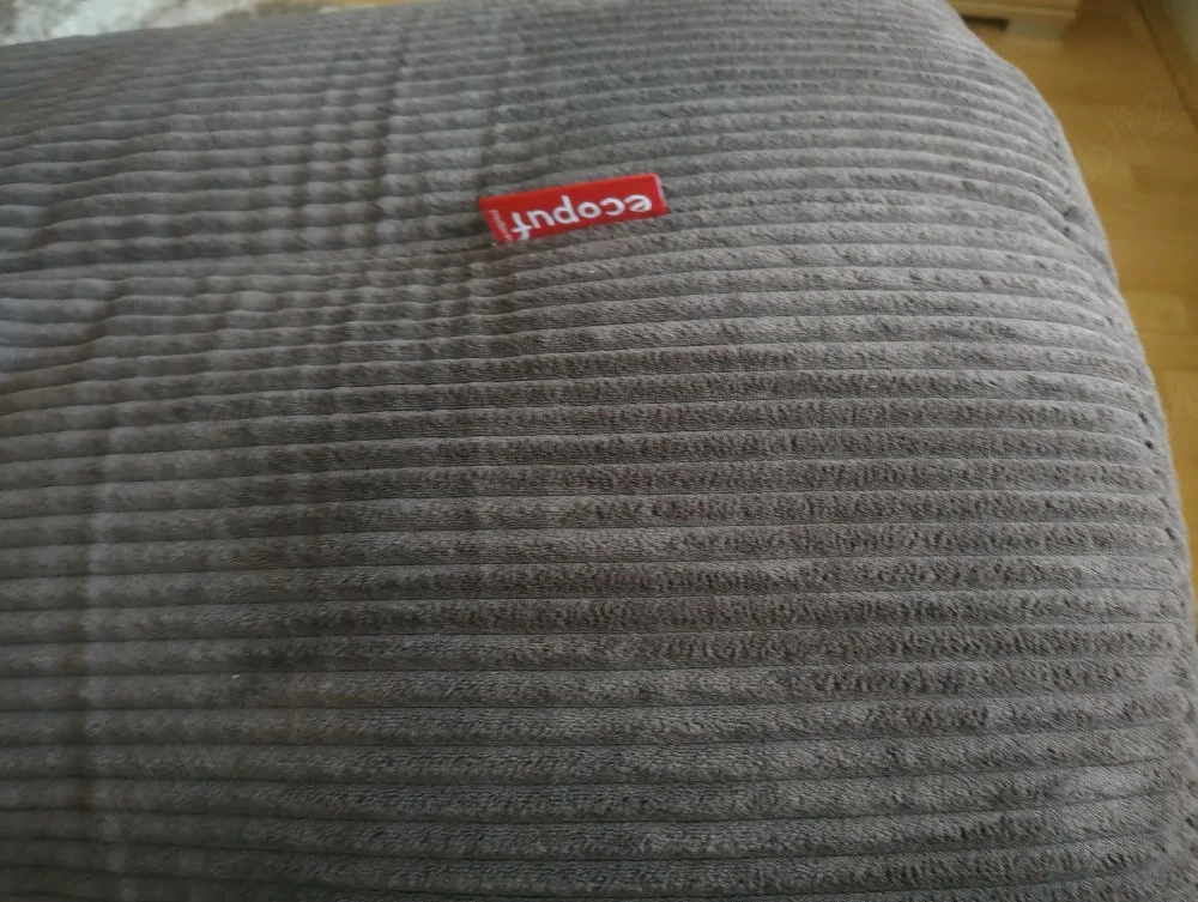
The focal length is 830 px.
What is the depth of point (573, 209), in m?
0.308
